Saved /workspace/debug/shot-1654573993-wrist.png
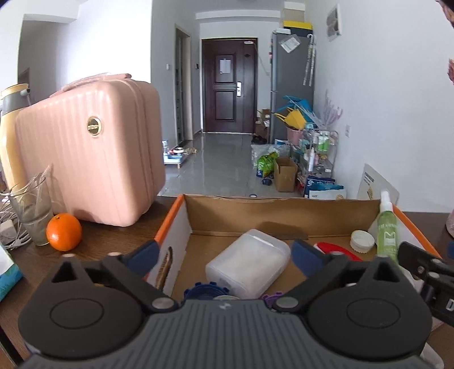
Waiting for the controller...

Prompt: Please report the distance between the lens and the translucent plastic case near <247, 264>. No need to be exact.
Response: 22 cm.

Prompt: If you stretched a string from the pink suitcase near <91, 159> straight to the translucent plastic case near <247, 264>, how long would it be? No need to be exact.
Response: 25 cm.

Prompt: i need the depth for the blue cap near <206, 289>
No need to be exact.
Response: 20 cm.

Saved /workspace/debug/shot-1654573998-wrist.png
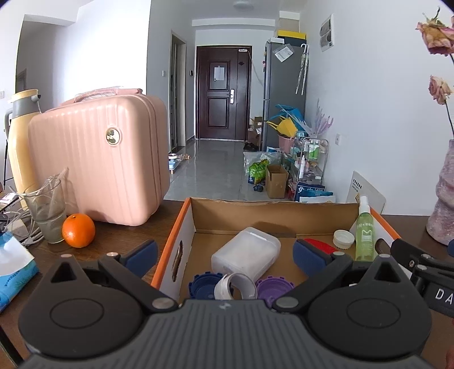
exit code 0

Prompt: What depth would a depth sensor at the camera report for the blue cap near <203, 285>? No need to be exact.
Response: 24 cm.

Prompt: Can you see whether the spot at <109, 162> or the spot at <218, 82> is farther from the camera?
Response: The spot at <218, 82>.

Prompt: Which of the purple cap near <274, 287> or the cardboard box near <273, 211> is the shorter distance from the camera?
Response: The purple cap.

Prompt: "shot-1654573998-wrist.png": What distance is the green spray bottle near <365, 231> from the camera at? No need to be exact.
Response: 28 cm.

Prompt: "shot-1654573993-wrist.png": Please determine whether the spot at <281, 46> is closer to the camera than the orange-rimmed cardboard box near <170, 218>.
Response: No.

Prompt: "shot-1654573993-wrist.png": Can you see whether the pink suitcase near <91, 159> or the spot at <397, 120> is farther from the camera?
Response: The spot at <397, 120>.

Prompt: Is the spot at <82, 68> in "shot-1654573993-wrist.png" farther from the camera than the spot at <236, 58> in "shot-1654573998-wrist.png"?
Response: No.

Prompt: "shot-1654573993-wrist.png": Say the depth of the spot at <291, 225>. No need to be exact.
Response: 30 cm.

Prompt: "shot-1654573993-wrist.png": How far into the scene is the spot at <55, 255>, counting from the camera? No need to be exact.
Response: 25 cm.

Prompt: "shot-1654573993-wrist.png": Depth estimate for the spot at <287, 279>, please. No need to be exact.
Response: 24 cm.

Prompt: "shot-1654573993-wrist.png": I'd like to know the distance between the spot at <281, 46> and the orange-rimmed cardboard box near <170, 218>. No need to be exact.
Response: 277 cm.

